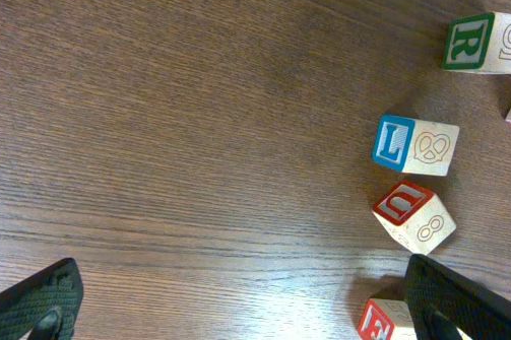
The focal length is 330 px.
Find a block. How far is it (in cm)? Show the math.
Pixel: (414, 141)
Endpoints: (411, 172), (419, 120)
Span in pixels = sqrt((419 - 411)**2 + (172 - 120)**2) = 53 px
Real span ~ 2.9 cm
Depth = focal length * real span / span in pixels = 330 * 2.9 / 53 = 18.1 cm
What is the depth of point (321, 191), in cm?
21.0
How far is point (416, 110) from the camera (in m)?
0.211
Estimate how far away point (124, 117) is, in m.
0.174
